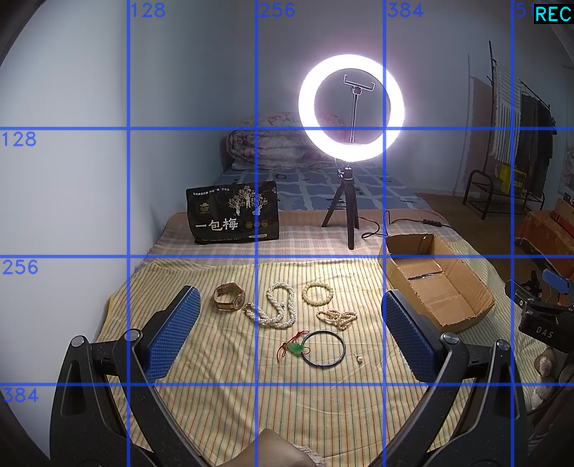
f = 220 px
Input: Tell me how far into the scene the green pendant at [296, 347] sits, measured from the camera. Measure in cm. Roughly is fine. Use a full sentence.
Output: The green pendant at [296, 347] lies at roughly 31 cm from the camera.
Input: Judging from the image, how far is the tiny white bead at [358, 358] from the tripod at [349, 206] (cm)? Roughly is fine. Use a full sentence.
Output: A string stretched from the tiny white bead at [358, 358] to the tripod at [349, 206] would measure 37 cm.
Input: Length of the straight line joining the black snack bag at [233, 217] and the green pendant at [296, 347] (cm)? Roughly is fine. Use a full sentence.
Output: The straight-line distance between the black snack bag at [233, 217] and the green pendant at [296, 347] is 36 cm.
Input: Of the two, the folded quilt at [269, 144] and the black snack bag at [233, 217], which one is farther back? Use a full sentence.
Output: Of the folded quilt at [269, 144] and the black snack bag at [233, 217], the one with the larger depth is the folded quilt.
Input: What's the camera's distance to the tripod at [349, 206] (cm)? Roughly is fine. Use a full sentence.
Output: The camera sees the tripod at [349, 206] at a depth of 54 cm.
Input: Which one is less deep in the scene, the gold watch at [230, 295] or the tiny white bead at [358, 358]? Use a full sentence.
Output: Between the tiny white bead at [358, 358] and the gold watch at [230, 295], the nearer to the camera turns out to be the tiny white bead.
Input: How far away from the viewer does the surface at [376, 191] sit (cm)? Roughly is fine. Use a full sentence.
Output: The surface at [376, 191] appears at a camera distance of 96 cm.
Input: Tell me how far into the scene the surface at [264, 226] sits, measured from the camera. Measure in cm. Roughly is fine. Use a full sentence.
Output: The surface at [264, 226] sits 56 cm from the camera.
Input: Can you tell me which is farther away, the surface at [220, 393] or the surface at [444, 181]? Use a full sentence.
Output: Seen from the camera, of the surface at [220, 393] and the surface at [444, 181] the further one is the surface at [444, 181].
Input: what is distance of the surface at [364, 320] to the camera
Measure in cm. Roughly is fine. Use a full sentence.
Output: In this image, the depth of the surface at [364, 320] is roughly 35 cm.
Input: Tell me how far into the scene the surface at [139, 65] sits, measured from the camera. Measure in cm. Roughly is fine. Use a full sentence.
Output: Along the camera's viewing axis, the surface at [139, 65] is 37 cm out.
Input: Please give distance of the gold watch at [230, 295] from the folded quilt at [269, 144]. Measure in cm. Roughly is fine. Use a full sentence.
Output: Measured in 3D, the distance from the gold watch at [230, 295] to the folded quilt at [269, 144] is 98 cm.
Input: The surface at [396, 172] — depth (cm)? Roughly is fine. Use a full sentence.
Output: Looking through the camera, the surface at [396, 172] is about 178 cm away.
